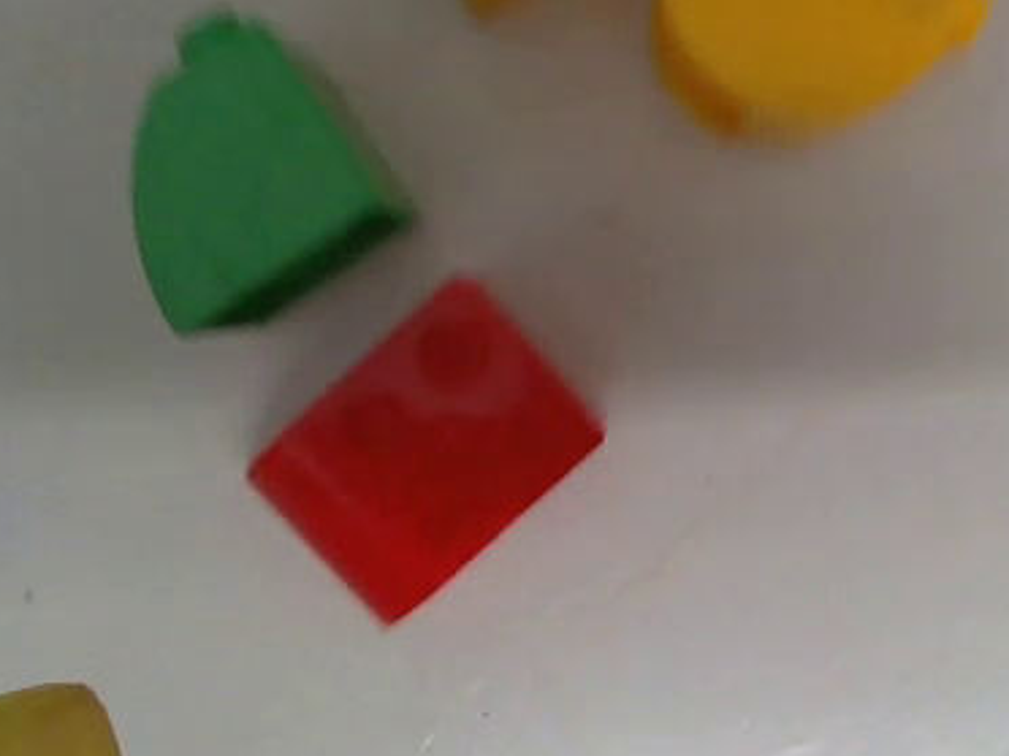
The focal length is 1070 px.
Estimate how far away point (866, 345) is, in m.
0.170
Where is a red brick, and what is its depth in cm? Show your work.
Pixel: (427, 443)
Edges: (314, 552), (537, 350)
Size in pixels = √((537 - 314)² + (552 - 350)²) = 301 px
Physical size ≈ 4.3 cm
Depth = focal length · physical size / size in pixels = 1070 · 4.3 / 301 = 15.3 cm
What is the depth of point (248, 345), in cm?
16.7
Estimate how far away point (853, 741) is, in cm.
17.3
